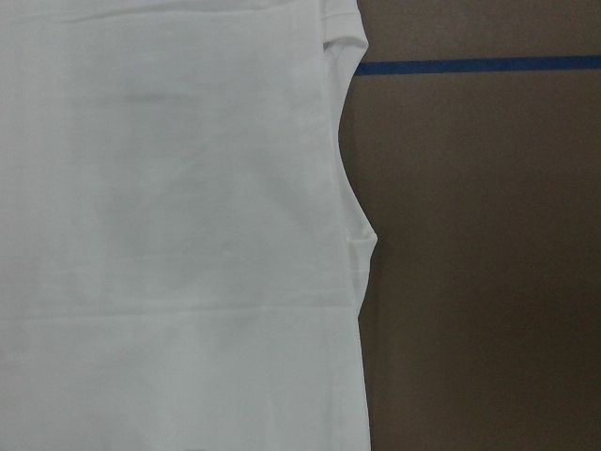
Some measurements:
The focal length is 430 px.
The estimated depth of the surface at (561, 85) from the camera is 12.1 in.
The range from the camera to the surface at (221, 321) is 11.9 in.
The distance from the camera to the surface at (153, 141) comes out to 12.7 in.
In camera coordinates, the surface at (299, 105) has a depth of 12.4 in.
